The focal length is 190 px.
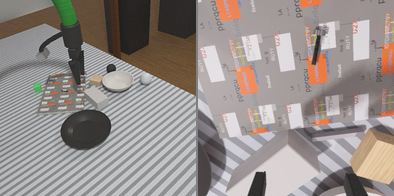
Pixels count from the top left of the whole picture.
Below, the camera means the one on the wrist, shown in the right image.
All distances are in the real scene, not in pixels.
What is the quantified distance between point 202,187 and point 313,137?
13.3cm

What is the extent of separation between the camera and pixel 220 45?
15.1 cm

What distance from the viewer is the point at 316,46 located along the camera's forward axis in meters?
0.148

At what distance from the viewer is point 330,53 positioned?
6.15 inches

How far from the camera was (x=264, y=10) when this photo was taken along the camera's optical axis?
0.142 meters

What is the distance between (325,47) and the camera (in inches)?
6.08

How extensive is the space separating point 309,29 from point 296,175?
0.430 feet

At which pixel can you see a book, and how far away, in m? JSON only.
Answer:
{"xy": [277, 41], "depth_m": 0.151}

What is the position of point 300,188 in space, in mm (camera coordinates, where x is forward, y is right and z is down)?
(229, 6, 111)

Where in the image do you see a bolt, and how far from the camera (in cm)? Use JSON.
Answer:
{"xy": [317, 44], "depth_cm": 14.7}

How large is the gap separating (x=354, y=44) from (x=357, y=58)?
1.2cm

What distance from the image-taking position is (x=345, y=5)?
14.3 centimetres

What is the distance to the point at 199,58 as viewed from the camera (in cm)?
15.4

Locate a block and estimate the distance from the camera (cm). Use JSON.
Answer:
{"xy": [280, 167], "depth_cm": 17.3}

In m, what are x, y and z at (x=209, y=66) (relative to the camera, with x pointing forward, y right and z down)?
(0.157, -0.073, -0.027)

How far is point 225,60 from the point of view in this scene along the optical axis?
0.511 ft

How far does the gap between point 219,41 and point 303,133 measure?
11.9 cm
